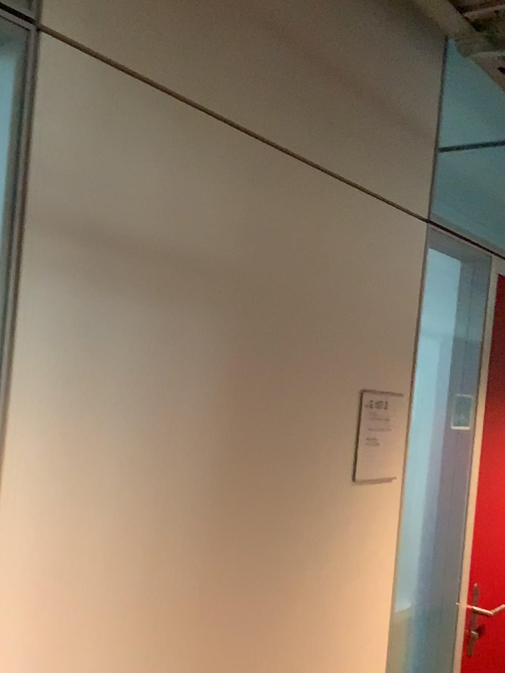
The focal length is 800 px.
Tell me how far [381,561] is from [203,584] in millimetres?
722

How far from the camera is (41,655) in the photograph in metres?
1.12

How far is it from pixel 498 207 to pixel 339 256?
8.46 ft

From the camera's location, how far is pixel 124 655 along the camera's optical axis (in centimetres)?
127

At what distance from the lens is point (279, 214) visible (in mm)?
1565

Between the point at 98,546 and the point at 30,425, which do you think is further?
the point at 98,546

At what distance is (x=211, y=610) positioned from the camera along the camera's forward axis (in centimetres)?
145

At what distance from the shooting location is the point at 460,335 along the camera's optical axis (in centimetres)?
251

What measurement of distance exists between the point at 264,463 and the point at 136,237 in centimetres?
55

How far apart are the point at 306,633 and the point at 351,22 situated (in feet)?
4.29

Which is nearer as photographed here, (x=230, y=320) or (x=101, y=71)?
(x=101, y=71)

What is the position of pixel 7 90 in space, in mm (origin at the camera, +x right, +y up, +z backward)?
(-325, 327, -1071)

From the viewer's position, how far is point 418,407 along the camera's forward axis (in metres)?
2.41

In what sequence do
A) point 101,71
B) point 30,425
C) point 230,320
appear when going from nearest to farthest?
point 30,425, point 101,71, point 230,320

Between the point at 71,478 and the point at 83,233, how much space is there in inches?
14.1

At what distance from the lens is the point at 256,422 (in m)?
1.54

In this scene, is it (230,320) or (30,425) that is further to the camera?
(230,320)

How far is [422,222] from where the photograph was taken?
2.11m

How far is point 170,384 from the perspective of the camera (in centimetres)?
133

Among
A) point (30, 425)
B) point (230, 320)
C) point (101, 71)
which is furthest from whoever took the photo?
point (230, 320)

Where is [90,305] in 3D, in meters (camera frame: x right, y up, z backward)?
(-0.24, 0.05, -1.18)

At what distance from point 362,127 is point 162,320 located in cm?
77

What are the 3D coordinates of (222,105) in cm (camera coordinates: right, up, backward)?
(-5, 40, -141)
